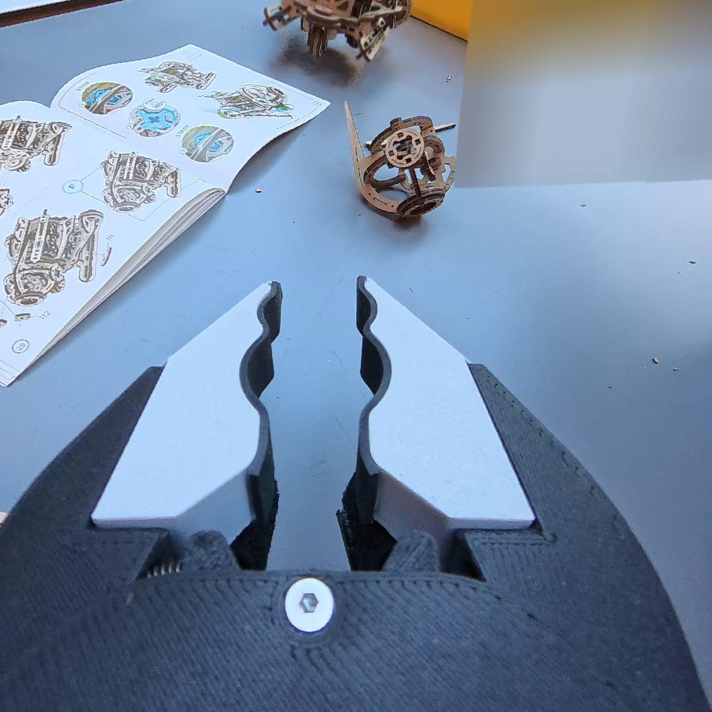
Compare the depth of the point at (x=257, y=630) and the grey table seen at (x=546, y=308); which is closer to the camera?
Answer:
The point at (x=257, y=630), it seems.
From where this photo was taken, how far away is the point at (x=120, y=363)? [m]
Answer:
It's about 0.172 m away.
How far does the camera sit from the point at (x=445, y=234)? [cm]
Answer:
The camera is 26.6 cm from the point at (x=445, y=234).
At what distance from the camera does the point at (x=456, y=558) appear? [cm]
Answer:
It's about 6.8 cm away.
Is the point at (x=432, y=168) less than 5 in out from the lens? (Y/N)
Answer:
N
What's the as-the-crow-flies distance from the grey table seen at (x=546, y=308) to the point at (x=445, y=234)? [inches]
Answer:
Looks like 3.0 in.
